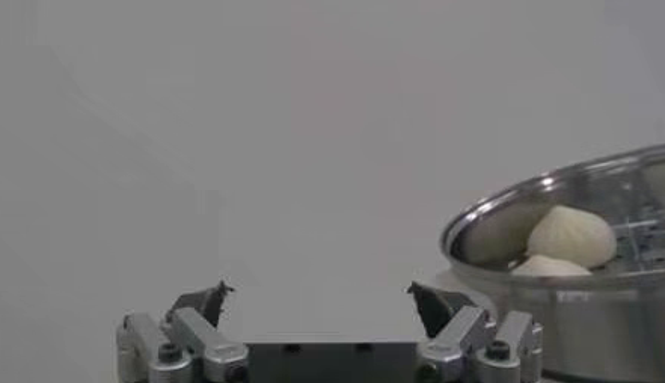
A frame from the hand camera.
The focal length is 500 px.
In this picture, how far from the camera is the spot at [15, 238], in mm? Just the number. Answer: 603
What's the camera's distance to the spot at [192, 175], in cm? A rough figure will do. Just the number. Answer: 63
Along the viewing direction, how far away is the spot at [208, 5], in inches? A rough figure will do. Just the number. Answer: 24
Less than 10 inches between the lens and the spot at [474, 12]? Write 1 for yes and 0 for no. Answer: 0
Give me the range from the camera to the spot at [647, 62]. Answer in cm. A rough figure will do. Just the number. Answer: 71
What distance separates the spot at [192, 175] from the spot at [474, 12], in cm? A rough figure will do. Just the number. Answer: 43
